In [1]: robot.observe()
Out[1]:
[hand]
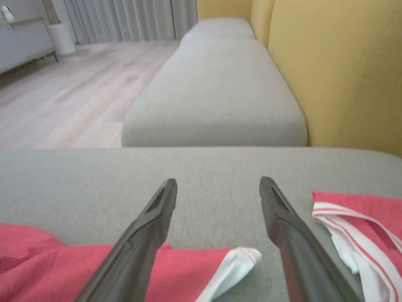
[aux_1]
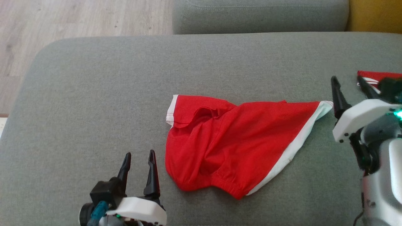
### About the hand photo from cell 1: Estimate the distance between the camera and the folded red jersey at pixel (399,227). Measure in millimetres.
220

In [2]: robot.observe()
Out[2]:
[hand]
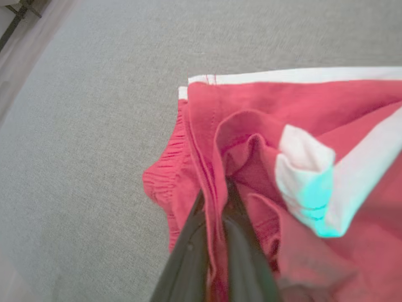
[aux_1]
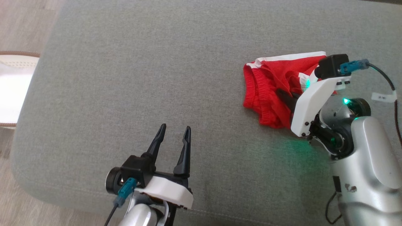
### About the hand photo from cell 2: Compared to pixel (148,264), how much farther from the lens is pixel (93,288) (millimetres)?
26

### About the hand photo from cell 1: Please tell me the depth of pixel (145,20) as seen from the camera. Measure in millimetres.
3373

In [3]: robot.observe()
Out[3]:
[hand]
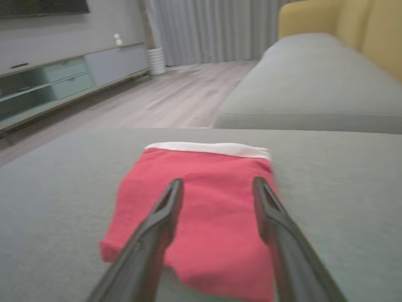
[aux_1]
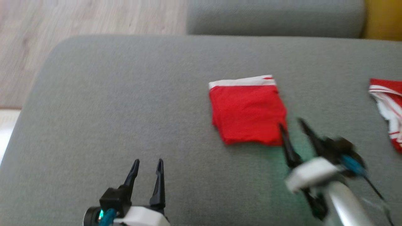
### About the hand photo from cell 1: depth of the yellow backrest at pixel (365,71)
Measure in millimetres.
408

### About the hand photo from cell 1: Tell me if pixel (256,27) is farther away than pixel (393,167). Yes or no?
yes

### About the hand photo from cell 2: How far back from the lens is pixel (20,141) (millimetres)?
349

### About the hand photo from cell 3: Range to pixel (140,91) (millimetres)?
2649

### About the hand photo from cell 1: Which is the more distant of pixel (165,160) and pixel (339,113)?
pixel (339,113)

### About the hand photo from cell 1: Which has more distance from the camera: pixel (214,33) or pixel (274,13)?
pixel (214,33)

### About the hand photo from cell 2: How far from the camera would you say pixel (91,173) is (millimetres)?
232

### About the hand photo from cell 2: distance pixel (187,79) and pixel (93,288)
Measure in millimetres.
220

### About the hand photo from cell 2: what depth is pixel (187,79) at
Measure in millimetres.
208

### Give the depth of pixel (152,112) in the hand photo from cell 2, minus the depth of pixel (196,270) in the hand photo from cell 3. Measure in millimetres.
87

